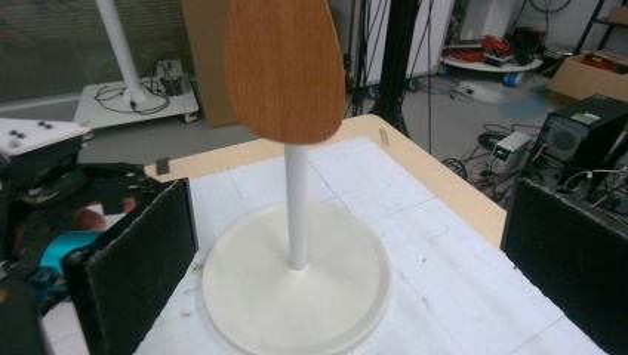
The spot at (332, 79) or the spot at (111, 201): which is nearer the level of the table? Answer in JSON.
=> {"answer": "spot at (111, 201)"}
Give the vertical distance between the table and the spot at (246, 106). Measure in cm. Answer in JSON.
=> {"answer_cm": 22.0}
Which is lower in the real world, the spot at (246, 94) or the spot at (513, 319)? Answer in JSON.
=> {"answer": "spot at (513, 319)"}
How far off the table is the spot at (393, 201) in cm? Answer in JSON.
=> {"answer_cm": 0.0}
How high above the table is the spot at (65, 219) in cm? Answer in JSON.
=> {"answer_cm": 11.4}
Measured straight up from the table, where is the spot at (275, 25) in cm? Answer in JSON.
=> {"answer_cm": 26.9}
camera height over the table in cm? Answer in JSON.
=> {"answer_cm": 30.5}
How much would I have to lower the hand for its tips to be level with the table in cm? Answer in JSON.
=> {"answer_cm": 23.3}
